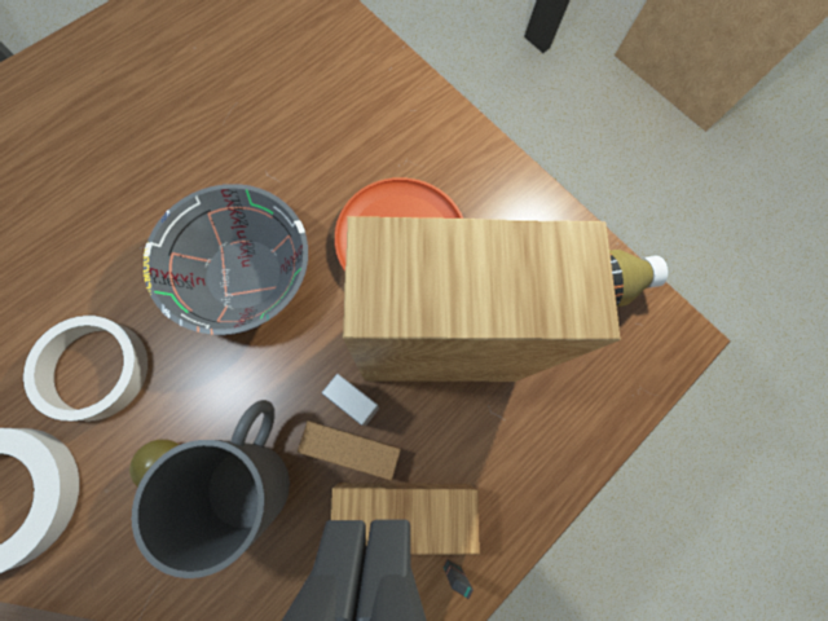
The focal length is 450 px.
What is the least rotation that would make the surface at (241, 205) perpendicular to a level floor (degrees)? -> 34 deg
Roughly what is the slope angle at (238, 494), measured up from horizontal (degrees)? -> 0 deg
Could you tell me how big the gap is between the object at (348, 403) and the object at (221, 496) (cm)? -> 4.1 centimetres
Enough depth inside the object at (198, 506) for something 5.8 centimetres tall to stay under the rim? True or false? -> true
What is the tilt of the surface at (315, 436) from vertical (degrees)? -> 90 deg
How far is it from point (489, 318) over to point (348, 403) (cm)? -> 17.0 centimetres
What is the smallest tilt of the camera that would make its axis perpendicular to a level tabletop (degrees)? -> 15 deg
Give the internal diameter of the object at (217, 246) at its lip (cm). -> 13.5 centimetres
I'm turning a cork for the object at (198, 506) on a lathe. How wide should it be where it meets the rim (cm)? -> 7.7 centimetres
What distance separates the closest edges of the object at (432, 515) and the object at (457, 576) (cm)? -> 1.3 centimetres
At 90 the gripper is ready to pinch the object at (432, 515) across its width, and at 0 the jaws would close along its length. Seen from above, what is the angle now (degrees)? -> 1 deg
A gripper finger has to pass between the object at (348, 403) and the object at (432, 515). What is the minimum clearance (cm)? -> 5.0 centimetres
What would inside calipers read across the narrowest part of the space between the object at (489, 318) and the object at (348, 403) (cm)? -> 1.2 centimetres
